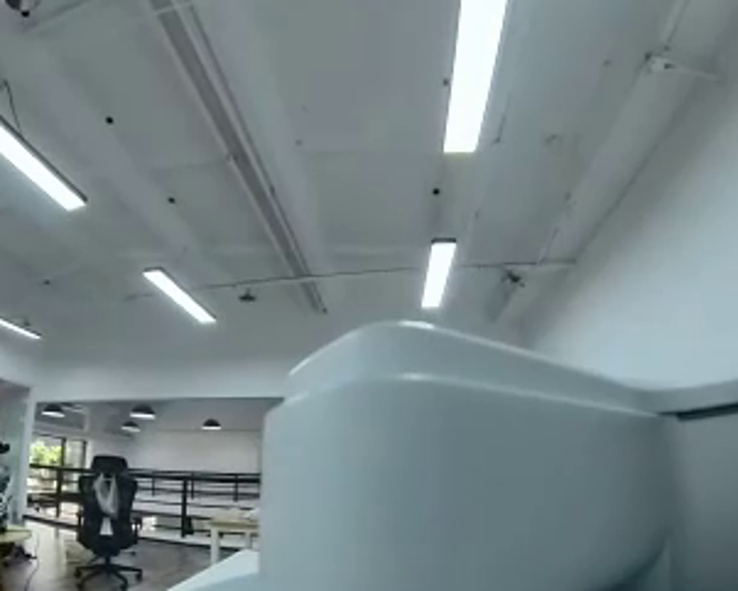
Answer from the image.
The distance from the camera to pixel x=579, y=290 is 10.9 ft.
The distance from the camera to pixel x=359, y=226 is 11.9 ft.
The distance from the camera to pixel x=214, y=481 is 14.7 ft.
